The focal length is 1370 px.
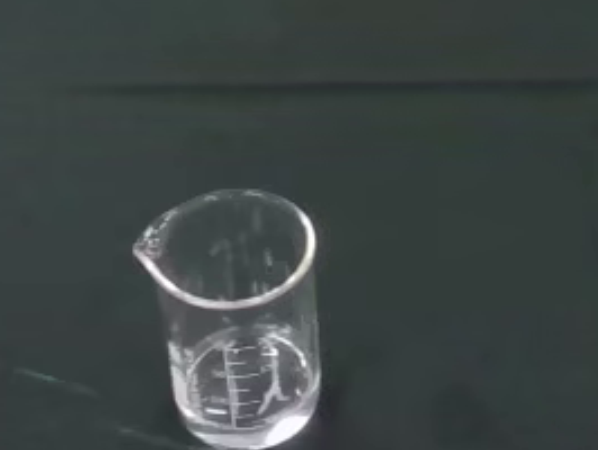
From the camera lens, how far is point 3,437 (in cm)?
62.8

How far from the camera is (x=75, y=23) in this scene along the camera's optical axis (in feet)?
2.780

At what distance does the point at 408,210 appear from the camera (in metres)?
0.714

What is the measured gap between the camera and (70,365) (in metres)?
0.655

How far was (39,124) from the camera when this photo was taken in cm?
78.1

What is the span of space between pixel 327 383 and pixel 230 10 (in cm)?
30.1

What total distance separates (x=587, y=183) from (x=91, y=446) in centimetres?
28.7

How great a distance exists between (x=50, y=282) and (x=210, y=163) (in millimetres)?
110

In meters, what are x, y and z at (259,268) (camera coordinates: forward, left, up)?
(0.618, 0.017, -0.019)

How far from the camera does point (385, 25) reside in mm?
829

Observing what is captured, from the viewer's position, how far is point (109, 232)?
0.715 metres

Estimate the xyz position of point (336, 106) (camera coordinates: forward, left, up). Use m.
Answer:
(0.778, -0.021, 0.067)

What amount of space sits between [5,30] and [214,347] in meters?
0.345

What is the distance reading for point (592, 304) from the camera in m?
0.659

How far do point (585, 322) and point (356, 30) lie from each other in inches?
10.39

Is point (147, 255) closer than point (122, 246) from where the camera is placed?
Yes

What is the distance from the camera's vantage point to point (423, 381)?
63.3 centimetres

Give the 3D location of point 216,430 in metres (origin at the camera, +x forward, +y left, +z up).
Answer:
(0.610, 0.035, -0.089)

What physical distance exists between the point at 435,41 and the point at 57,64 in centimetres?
22.2

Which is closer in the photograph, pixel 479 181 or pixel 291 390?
pixel 291 390
